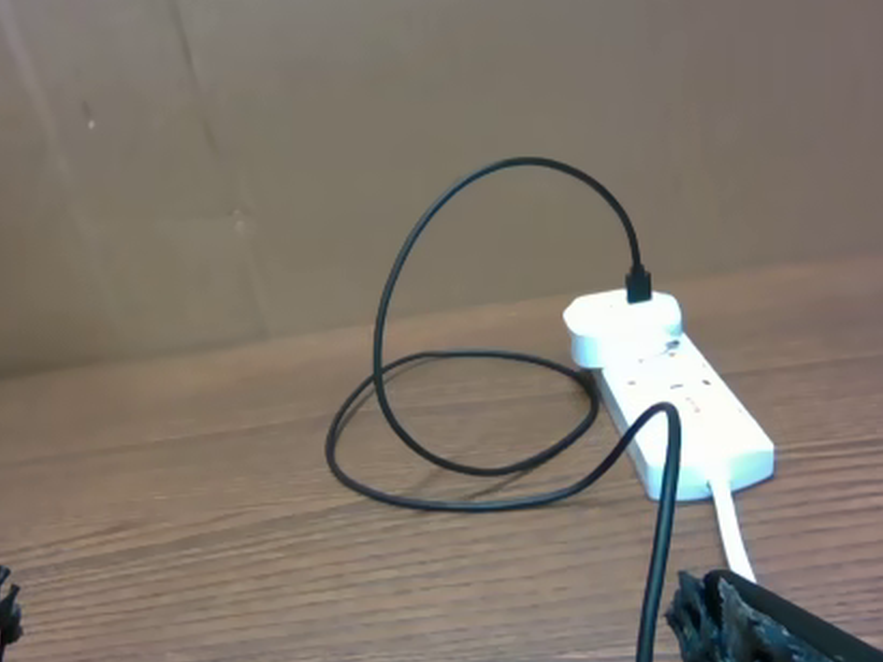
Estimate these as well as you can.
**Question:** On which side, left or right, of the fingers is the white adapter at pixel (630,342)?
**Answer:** Going by the photo, right.

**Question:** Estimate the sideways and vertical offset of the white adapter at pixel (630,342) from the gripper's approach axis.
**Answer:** It's 16.8 centimeters right and 10.5 centimeters down.

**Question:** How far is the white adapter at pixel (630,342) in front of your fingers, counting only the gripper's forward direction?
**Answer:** About 32.1 centimeters.

